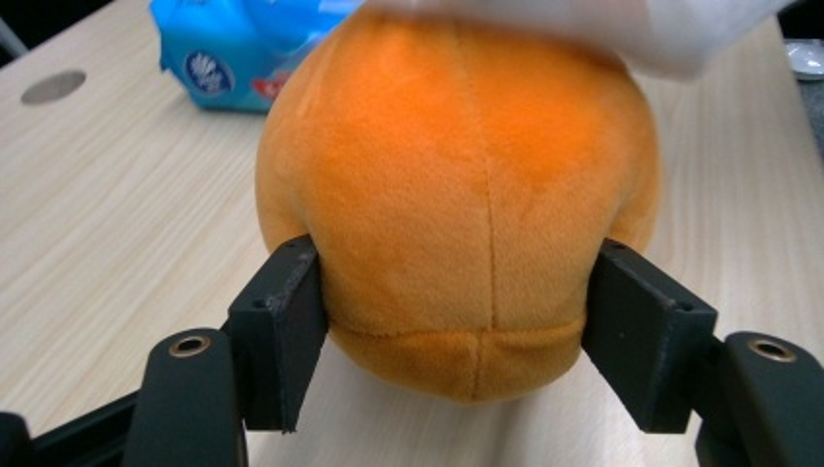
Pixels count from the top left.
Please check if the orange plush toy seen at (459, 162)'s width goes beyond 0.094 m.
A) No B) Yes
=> A)
